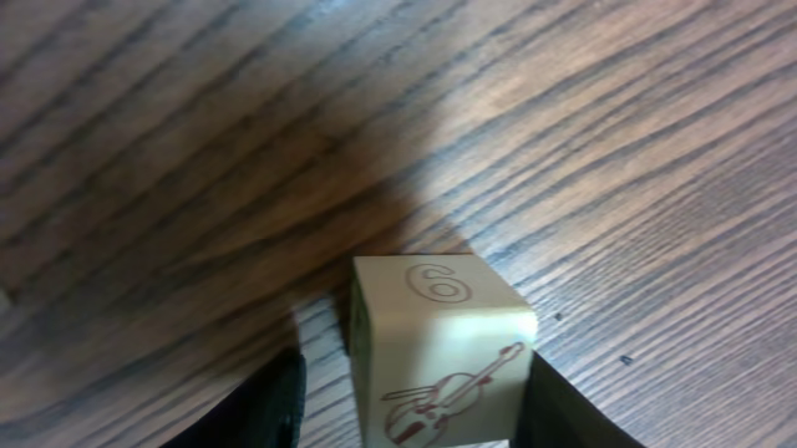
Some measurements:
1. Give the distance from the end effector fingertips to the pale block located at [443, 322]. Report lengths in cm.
3.2
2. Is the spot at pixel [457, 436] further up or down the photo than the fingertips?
down
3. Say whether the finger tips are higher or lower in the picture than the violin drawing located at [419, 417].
higher
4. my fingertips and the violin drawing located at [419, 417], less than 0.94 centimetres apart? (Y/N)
N
